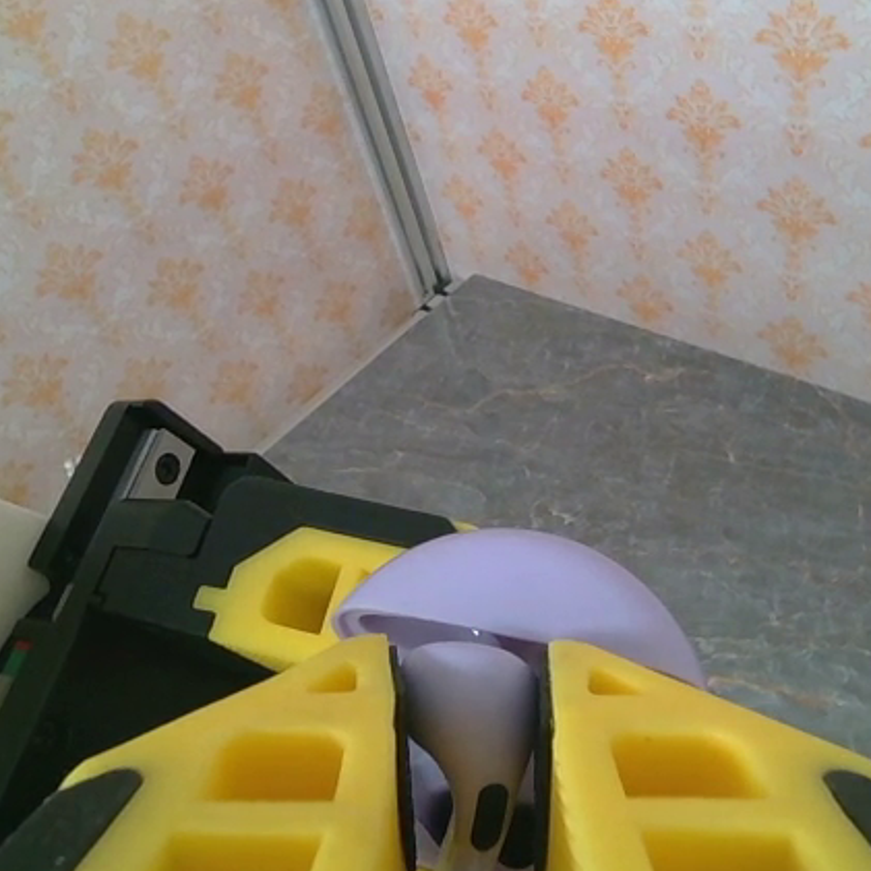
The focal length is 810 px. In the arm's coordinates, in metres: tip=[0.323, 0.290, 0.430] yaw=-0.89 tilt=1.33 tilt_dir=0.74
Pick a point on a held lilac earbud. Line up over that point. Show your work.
Held lilac earbud: pixel (476, 706)
Where the gripper would land: (483, 682)
Offset right in the picture ≈ 0.000 m
Offset up in the picture ≈ -0.004 m
Picture right, in the arm's axes = (cos(yaw), sin(yaw)) = (cos(-0.89), sin(-0.89)) = (0.629, -0.777)
Picture up, in the arm's axes = (-sin(yaw), cos(yaw)) = (0.777, 0.629)
Move = offset right × picture right + offset up × picture up = 0.000 × (0.629, -0.777) + (-0.004) × (0.777, 0.629) = (-0.003, -0.003) m
Goal = tip + move = (0.323, 0.290) + (-0.003, -0.003) = (0.320, 0.287) m
Length of the move = √((-0.003)² + (-0.003)²) = 0.004 m
Lined up to begin with (within 0.02 m)? 0.004 < 0.02, so yes
